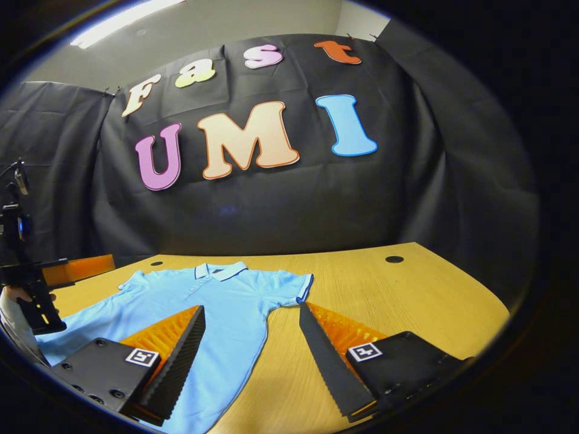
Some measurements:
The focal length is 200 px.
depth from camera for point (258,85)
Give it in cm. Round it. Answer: Depth: 62 centimeters.
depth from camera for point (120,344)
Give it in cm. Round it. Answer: Depth: 5 centimeters.
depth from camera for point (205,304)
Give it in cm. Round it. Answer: Depth: 32 centimeters.
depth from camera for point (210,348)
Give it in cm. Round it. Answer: Depth: 20 centimeters.
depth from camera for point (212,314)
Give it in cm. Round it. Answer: Depth: 29 centimeters.
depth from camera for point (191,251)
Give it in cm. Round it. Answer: Depth: 70 centimeters.
